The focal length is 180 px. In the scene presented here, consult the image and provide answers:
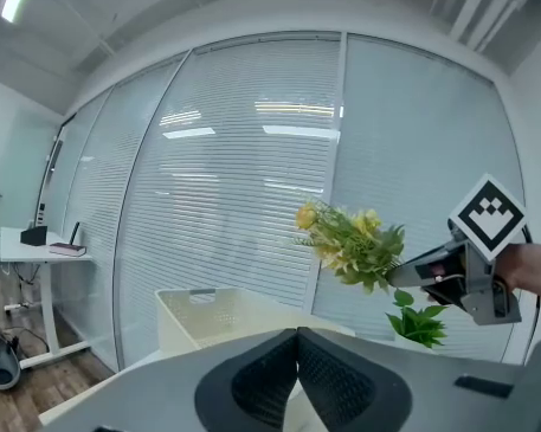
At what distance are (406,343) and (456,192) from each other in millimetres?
651

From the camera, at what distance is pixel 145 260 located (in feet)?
2.667

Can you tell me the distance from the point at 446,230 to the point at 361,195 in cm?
38.2

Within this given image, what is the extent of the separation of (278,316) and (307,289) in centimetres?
22.4

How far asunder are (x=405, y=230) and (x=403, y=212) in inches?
2.70

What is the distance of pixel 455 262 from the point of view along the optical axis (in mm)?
127

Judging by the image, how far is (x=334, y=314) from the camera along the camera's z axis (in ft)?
1.813

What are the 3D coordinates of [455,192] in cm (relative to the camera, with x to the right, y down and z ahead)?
(75.0, -13.3, 51.7)

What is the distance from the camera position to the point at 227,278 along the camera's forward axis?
678mm

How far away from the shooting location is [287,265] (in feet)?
2.062

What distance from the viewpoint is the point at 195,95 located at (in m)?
0.963

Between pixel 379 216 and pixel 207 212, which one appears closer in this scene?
pixel 379 216

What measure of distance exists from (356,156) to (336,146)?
0.297 feet

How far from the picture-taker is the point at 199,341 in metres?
0.377

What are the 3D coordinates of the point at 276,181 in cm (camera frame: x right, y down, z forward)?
(2.2, -13.6, 70.8)

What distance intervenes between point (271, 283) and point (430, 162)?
2.690ft

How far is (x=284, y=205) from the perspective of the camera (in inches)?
26.72

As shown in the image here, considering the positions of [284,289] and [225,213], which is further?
[225,213]

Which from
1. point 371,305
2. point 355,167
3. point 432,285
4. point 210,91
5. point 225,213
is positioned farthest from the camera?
point 210,91

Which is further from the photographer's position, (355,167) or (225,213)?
(225,213)

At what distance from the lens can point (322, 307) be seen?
56.9 centimetres

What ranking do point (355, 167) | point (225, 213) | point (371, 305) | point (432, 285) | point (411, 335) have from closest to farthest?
1. point (432, 285)
2. point (411, 335)
3. point (371, 305)
4. point (355, 167)
5. point (225, 213)

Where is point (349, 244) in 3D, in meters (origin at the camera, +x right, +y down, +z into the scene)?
(0.104, 0.036, 0.218)
